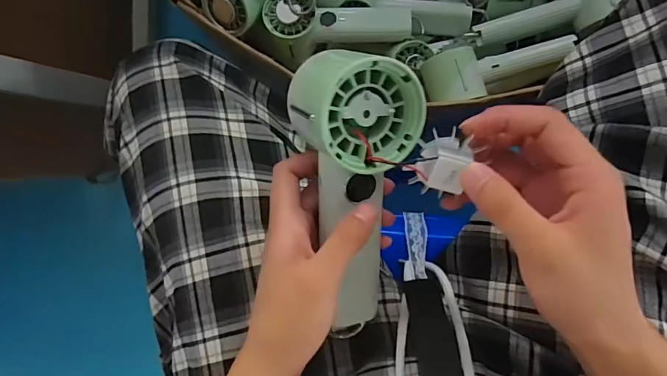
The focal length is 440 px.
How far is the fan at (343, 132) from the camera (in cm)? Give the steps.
Edges: (319, 51), (374, 315)
Real size ~ 16.8 cm
Apparent size = sqrt((374 - 319)**2 + (315 - 51)**2) = 270 px
Distance = focal length * real size / apparent size = 440 * 16.8 / 270 = 27.4 cm
